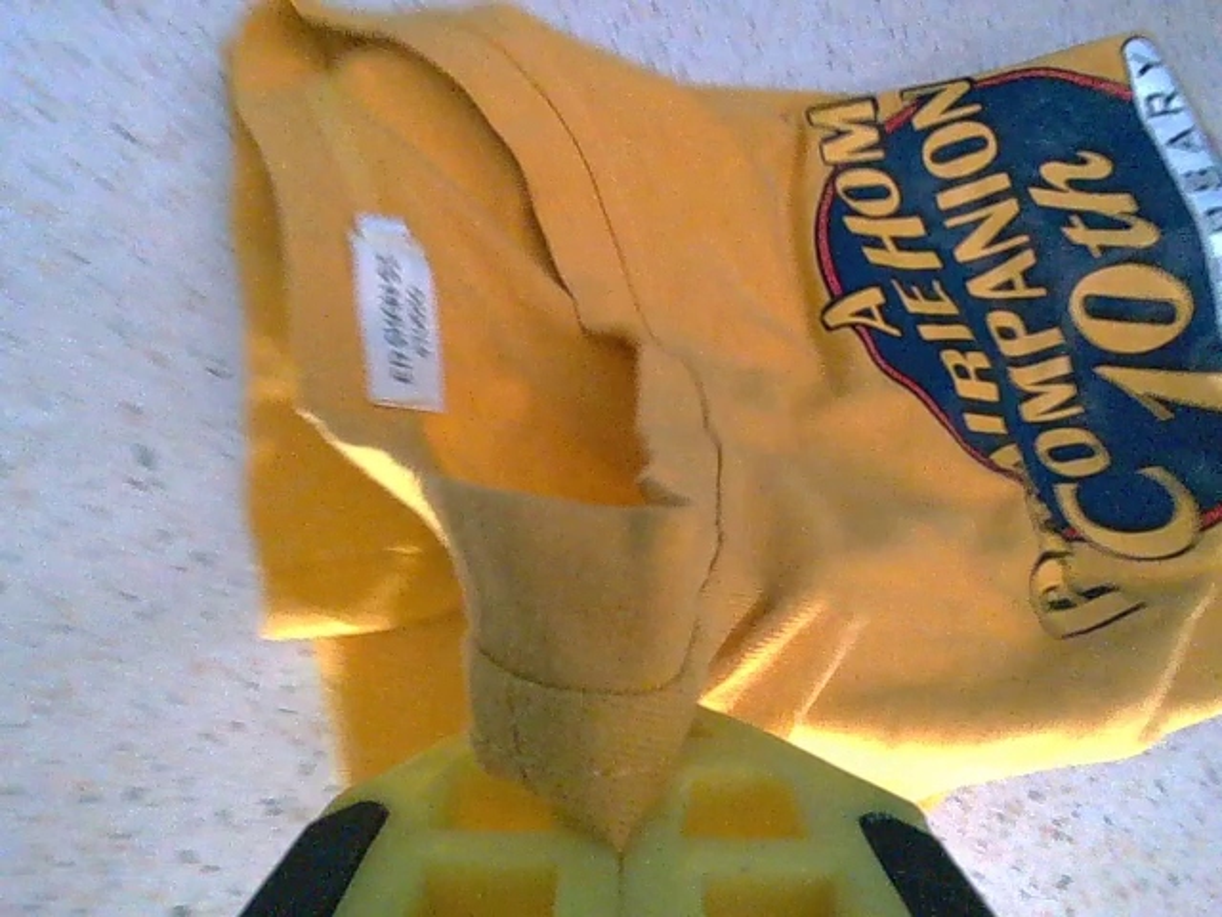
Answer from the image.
Query: I'm trying to figure out the layout here. Is the cloth at (812, 430) on the left or the right of the white label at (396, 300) in the photo?
Result: Right.
Query: Does the white label exceed the width that fits between gripper fingers opened to 4 centimetres? (yes/no)
Result: No.
